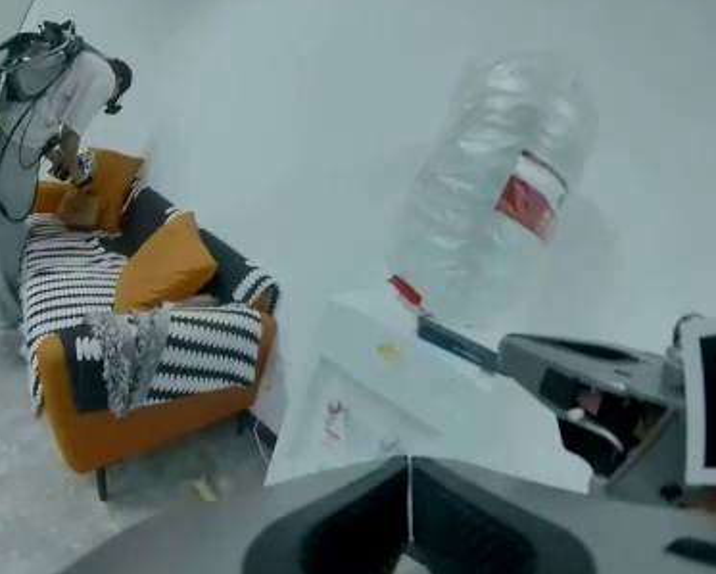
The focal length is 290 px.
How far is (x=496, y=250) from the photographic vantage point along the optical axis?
1.323 ft

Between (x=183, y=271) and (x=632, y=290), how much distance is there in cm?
116.9

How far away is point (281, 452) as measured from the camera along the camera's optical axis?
1.840 feet

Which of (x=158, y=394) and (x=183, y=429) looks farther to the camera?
(x=183, y=429)

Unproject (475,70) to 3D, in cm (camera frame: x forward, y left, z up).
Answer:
(39.8, -17.6, 36.4)

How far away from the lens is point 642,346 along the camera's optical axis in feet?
1.494

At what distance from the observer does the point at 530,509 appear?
5.0cm

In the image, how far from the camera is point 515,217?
1.239 feet

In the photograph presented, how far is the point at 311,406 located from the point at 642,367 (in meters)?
0.525

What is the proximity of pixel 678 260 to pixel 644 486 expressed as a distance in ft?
2.324

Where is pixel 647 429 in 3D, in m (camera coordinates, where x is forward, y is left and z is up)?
(0.076, -0.120, -0.059)

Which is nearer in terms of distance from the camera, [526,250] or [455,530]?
[455,530]

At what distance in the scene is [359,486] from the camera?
7.9cm

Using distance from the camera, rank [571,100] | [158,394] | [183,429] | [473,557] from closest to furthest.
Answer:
[473,557] → [571,100] → [158,394] → [183,429]

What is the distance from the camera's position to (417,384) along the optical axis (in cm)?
40.3

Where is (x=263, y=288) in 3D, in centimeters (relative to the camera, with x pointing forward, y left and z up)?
(97.4, 31.5, -0.4)

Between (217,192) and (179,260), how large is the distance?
1.529 ft

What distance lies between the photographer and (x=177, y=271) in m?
0.815

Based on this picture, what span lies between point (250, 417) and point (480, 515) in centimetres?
124.8

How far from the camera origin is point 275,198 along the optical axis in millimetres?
1017

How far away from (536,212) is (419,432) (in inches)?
15.79

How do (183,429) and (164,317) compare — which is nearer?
(164,317)

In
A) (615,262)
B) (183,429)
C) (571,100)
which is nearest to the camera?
(571,100)
